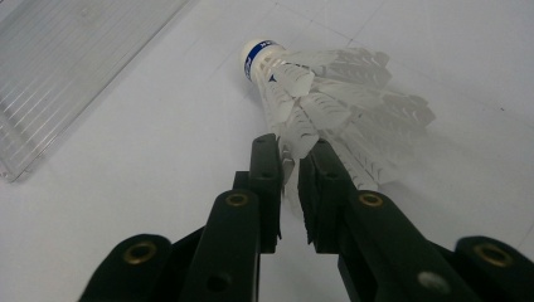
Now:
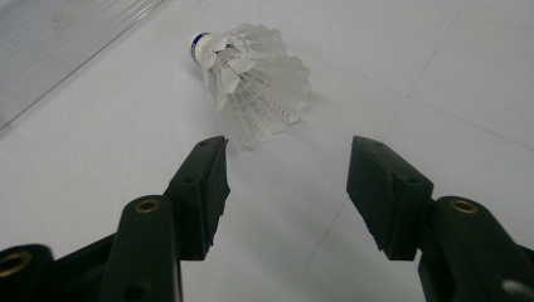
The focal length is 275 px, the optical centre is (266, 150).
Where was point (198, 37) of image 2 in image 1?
[256, 48]
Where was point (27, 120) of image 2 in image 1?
[59, 148]
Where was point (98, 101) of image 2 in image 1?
[133, 127]
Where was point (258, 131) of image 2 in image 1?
hidden
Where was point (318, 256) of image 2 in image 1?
out of view
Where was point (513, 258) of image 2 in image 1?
on the gripper
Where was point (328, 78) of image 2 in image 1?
[439, 111]
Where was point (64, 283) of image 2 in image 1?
on the gripper
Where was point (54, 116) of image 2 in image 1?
[87, 145]
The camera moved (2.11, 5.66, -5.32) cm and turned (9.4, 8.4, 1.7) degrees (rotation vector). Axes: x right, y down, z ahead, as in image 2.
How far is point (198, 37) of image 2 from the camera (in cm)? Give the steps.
In image 1: (256, 48)
Lens distortion: small
With the camera's turn undone = (256, 48) rotated by (-9.4, -8.4, -1.7) degrees = (214, 97)
Shift in y = 97 − 37 = 60 px
Pixels from centre = 97 − 150 = -53 px
Depth = (focal length × move down − pixels from centre × move ahead) ÷ shift = (275 × 5.66 − (-53) × (-5.32)) ÷ 60 = (1556.5 − 281.96) ÷ 60 = 1274.54 ÷ 60 = 21.2 cm
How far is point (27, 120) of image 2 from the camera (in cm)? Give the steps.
In image 1: (59, 148)
Lens distortion: small
With the camera's turn undone = (59, 148) rotated by (-9.4, -8.4, -1.7) degrees = (-16, 204)
Shift in y = 204 − 120 = 84 px
Pixels from centre = 204 − 150 = 54 px
Depth = (focal length × move down − pixels from centre × move ahead) ÷ shift = (275 × 5.66 − 54 × (-5.32)) ÷ 84 = (1556.5 − (-287.28)) ÷ 84 = 1843.78 ÷ 84 = 21.9 cm
